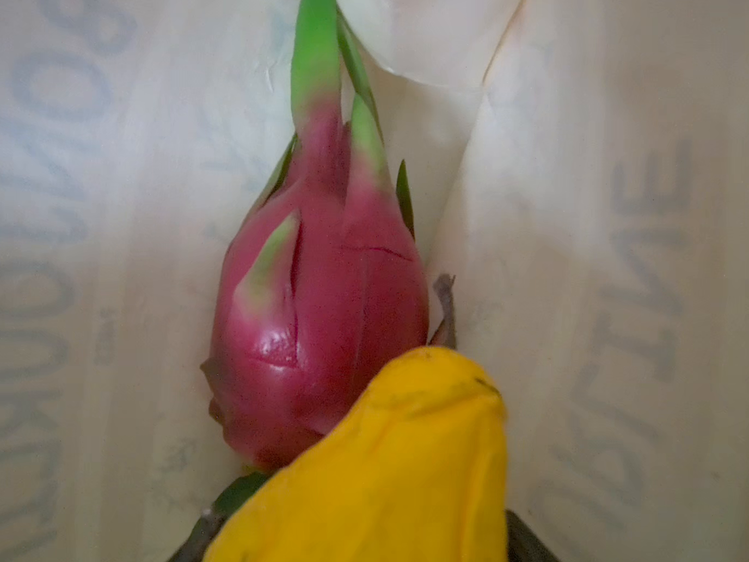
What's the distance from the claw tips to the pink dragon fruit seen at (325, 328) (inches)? 2.1in
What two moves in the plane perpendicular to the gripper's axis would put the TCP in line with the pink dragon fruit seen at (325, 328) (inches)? left by 0.4in; up by 1.4in
